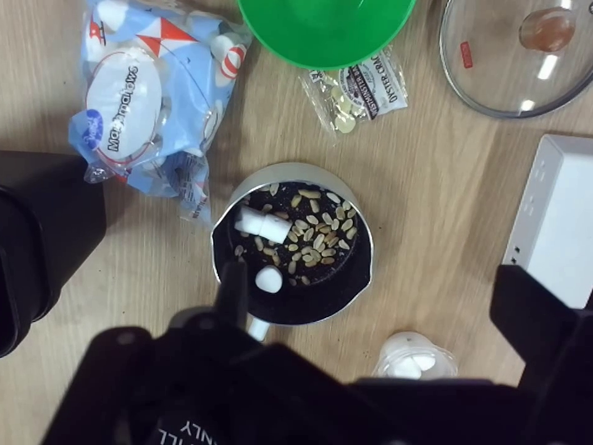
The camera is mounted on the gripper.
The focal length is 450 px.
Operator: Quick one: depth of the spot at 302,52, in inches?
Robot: Approx. 16.3 inches.
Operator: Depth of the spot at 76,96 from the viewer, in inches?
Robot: Approx. 18.9 inches.
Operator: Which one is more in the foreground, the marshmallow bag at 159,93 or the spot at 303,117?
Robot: The marshmallow bag at 159,93.
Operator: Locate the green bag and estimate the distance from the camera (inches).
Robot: Green bag not visible.
